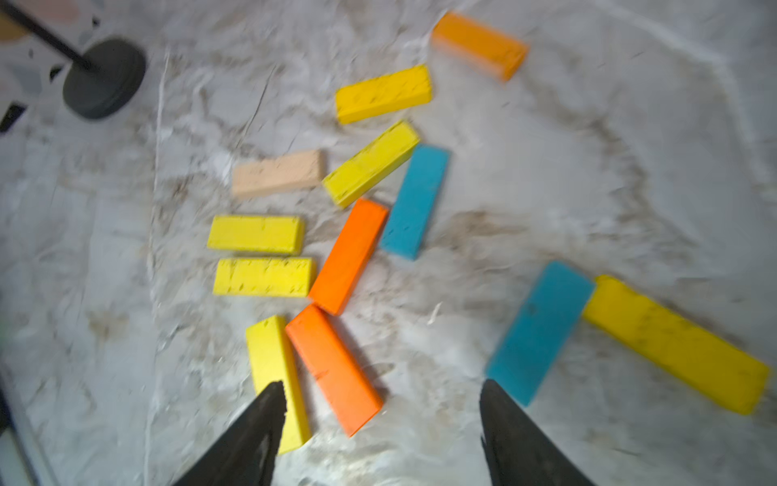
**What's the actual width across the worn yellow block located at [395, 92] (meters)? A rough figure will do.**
0.03

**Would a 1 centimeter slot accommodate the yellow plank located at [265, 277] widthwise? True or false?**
false

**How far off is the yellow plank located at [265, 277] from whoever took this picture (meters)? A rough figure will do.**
0.23

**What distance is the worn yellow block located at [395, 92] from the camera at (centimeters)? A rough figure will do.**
25

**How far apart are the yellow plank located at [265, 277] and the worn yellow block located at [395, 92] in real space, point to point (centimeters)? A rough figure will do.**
19

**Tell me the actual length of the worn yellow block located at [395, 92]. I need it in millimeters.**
91

